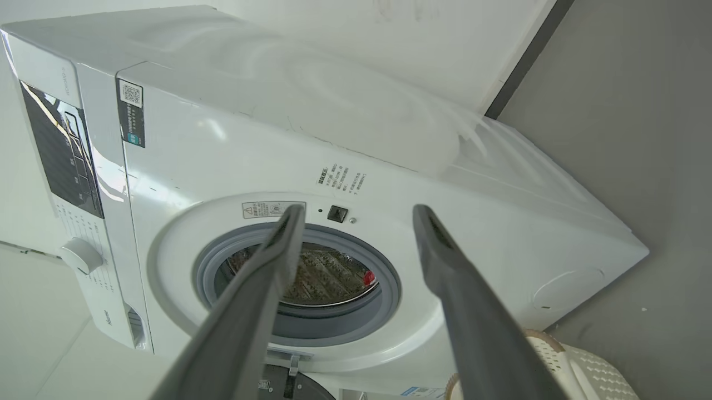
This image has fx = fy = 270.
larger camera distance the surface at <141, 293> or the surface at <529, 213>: surface at <141, 293>
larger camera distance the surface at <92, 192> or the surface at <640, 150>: surface at <640, 150>
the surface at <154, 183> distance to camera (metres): 0.307
